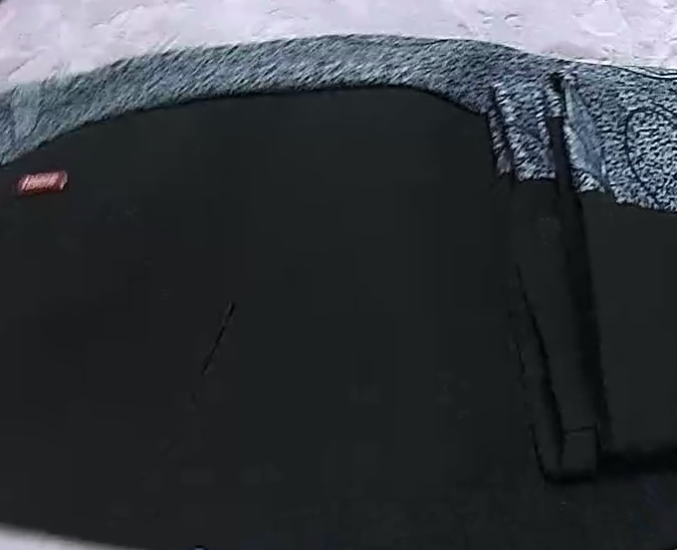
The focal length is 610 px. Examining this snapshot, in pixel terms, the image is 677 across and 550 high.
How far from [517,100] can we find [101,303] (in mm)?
164

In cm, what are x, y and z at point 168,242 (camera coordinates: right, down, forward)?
(-6.0, -1.2, 21.0)

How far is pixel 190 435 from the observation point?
18.7 centimetres

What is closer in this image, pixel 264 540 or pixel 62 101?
pixel 264 540

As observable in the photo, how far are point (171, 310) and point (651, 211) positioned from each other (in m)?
0.164

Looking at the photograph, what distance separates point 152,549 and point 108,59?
0.693 ft

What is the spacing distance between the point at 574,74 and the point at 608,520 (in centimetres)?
16.6

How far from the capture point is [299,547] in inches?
6.79

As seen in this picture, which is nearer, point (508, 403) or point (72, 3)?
point (508, 403)

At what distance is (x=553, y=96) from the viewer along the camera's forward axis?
0.695 feet

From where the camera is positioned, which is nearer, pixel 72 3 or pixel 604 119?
pixel 604 119

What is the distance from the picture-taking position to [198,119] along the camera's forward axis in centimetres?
22.8

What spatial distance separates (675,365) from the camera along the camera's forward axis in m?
0.166

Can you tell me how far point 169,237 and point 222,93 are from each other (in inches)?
2.42

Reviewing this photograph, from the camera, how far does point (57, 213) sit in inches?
8.68

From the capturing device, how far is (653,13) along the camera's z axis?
9.85 inches

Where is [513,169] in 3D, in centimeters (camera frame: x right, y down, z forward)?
(5.9, -3.7, 20.5)

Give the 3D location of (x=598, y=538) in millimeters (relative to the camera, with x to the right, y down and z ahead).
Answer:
(78, 80, 162)

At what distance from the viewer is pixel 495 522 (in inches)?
6.59

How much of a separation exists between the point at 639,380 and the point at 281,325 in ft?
0.369

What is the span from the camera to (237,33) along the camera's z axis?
26.3 cm
